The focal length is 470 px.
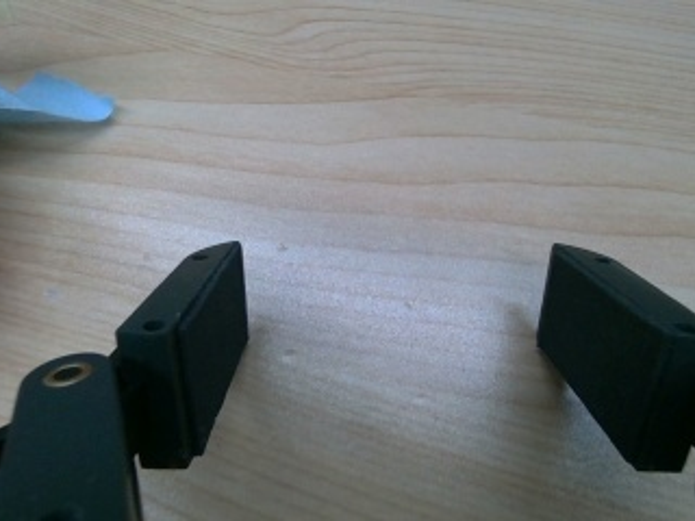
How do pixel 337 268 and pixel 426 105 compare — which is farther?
pixel 426 105

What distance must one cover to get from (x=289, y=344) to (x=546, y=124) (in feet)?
0.311

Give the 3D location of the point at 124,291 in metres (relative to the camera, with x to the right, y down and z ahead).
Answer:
(-0.052, 0.007, 0.110)

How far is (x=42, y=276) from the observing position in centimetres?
11.3

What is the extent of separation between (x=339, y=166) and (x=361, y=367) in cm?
5.5

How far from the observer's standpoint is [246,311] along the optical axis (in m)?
0.103

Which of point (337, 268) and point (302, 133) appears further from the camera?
point (302, 133)

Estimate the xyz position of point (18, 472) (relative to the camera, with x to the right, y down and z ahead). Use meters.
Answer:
(-0.032, 0.021, 0.047)

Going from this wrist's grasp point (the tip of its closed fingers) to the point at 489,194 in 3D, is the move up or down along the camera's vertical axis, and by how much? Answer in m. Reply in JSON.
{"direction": "up", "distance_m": 0.024}

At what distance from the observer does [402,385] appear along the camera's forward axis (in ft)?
0.324

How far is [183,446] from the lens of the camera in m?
0.066

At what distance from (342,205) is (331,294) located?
2.5 centimetres

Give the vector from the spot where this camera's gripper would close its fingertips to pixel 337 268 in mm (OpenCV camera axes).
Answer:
(-13, -5, 0)

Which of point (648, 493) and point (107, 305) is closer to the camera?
point (648, 493)

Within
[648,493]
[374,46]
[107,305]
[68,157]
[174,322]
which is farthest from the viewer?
[374,46]

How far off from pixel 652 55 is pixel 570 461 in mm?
131

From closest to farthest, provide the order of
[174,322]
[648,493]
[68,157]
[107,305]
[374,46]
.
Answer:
[174,322]
[648,493]
[107,305]
[68,157]
[374,46]

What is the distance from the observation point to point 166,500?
8.9cm

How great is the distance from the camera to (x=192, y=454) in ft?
0.223

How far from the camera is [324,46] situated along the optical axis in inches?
5.93

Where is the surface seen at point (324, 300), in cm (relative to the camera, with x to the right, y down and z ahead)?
(-0.5, 0.9, 10.8)

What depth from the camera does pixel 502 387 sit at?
0.098m

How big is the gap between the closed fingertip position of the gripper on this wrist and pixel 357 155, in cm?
4.0

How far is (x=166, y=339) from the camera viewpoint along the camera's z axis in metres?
0.061

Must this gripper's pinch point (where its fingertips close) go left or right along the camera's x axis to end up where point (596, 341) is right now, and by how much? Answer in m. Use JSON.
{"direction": "right", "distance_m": 0.028}

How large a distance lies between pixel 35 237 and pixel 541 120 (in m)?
0.139

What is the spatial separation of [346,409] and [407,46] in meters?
0.114
